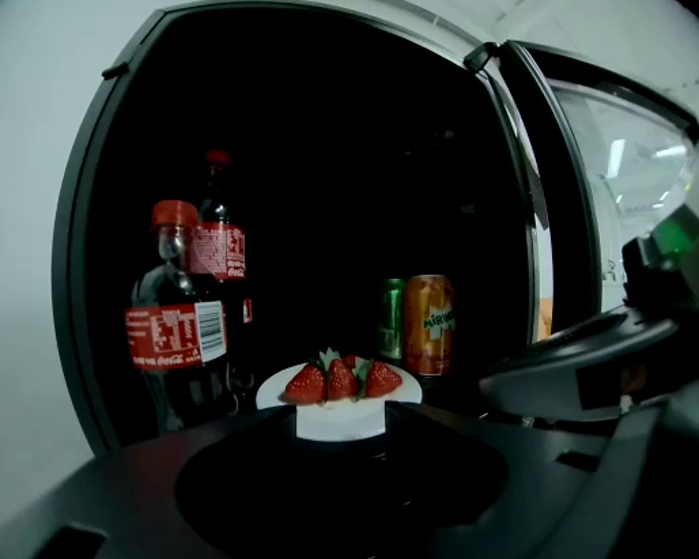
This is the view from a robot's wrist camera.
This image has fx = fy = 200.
Depth of the Coca-Cola bottle seen at (177, 324) from the viewer?
=> 8.0 cm
Depth of the Mirinda can seen at (430, 321) from the viewer?
=> 20.5 cm
Depth of the green can seen at (389, 318) from the viewer?
=> 26.1 cm
Depth of the point at (390, 308) from the viewer?
=> 26.1 cm
Depth of the point at (166, 259) from the viewer?
=> 9.0 cm
